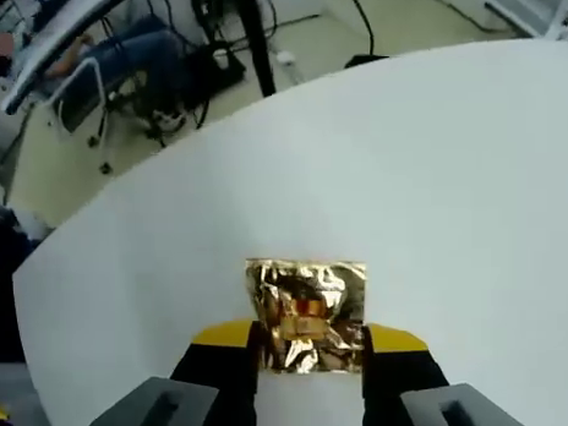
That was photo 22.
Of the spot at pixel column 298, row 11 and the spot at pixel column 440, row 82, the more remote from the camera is the spot at pixel column 298, row 11.
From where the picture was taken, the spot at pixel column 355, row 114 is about 0.186 m away.
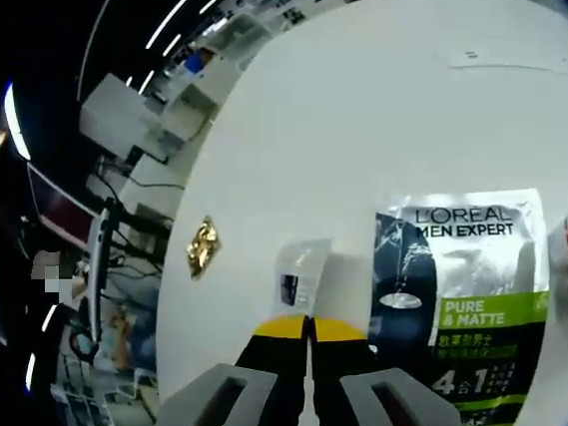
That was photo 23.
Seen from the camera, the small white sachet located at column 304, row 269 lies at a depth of 0.125 m.
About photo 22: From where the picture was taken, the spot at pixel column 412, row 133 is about 0.174 m away.
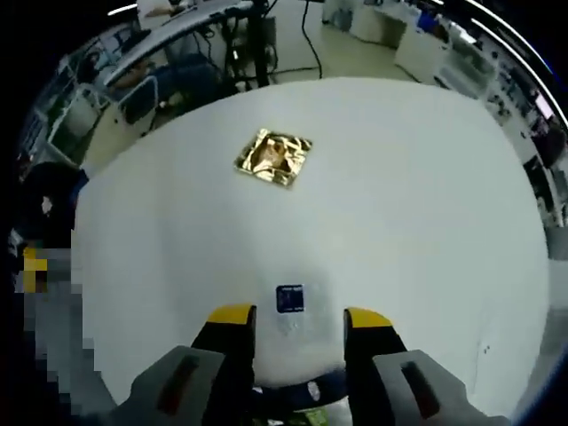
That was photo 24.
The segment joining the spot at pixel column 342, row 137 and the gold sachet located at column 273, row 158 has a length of 0.081 m.
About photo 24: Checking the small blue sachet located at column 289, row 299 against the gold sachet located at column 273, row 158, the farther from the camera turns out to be the gold sachet.
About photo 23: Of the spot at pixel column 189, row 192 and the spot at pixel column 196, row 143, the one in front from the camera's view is the spot at pixel column 189, row 192.
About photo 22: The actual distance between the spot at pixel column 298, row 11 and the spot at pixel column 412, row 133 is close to 1.693 m.
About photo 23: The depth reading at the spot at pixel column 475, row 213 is 0.086 m.
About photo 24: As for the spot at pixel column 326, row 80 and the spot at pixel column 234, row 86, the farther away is the spot at pixel column 234, row 86.
